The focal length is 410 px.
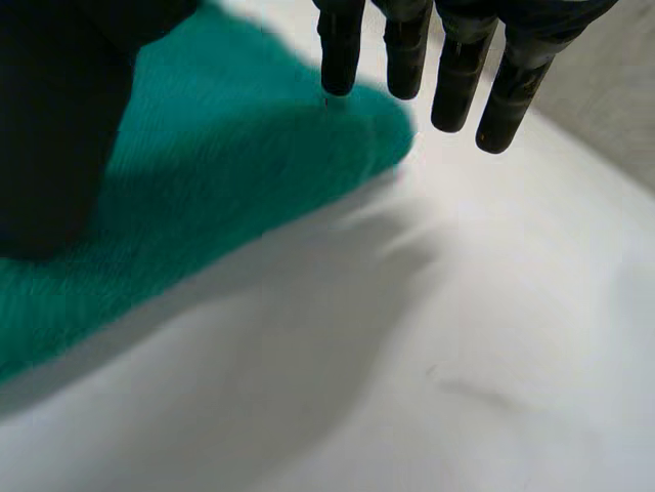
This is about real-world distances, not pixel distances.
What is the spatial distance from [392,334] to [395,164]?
0.136 metres

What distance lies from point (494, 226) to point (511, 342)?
96 millimetres

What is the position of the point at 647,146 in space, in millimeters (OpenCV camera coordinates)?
(405, -121, 500)

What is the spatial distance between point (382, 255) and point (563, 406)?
10.4 cm

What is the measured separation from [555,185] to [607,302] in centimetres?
15.1

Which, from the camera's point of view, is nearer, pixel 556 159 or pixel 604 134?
pixel 556 159

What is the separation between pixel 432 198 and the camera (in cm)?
25.7

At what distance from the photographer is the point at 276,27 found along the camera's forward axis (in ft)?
1.199

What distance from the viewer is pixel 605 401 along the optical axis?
0.617 feet

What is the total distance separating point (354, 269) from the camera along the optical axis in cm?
18.8

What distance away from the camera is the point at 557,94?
549mm

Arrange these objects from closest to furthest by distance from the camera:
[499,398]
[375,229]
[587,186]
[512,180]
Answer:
[499,398]
[375,229]
[512,180]
[587,186]

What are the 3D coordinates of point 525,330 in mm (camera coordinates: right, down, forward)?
(101, 44, 201)

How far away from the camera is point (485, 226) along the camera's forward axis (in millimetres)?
258

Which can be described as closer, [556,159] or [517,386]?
[517,386]

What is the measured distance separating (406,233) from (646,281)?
0.707 ft

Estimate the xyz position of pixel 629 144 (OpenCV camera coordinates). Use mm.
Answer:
(391, -126, 510)

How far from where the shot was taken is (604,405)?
0.186 m

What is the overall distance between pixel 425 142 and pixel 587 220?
0.523 feet

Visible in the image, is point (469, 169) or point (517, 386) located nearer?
point (517, 386)

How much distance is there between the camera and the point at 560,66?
53.7 centimetres

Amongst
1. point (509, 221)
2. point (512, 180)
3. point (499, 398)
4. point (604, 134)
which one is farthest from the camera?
point (604, 134)

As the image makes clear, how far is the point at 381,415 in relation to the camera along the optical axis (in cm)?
14.2
